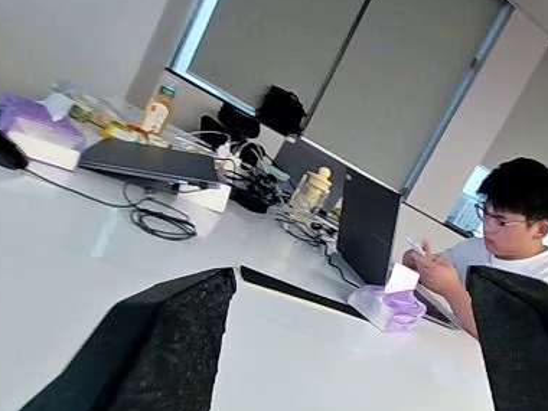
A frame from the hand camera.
<question>Between the spot at (2, 317) and the spot at (349, 365), how far is it?
Options: 0.356 metres | 0.090 metres | 0.179 metres | 0.045 metres</question>
<answer>0.356 metres</answer>
<question>Who's farther from the camera here, the spot at (270, 315) or the spot at (354, 273)?
Options: the spot at (354, 273) | the spot at (270, 315)</question>
<answer>the spot at (354, 273)</answer>
<question>how far is the spot at (195, 346) from the spot at (205, 385) in real life</question>
<answer>0.010 metres</answer>
<question>Estimate how far from the lens the spot at (205, 385) is.
Options: 0.288 metres | 0.157 metres | 0.047 metres | 0.085 metres</question>
<answer>0.085 metres</answer>
<question>How far off is the spot at (2, 317) from whoever took this picture?
Options: 0.331 metres | 0.186 metres</question>
<answer>0.331 metres</answer>
<question>How far off is the spot at (195, 346) from whoever took this picture?
Options: 0.023 metres | 0.012 metres | 0.043 metres | 0.081 metres</question>
<answer>0.081 metres</answer>
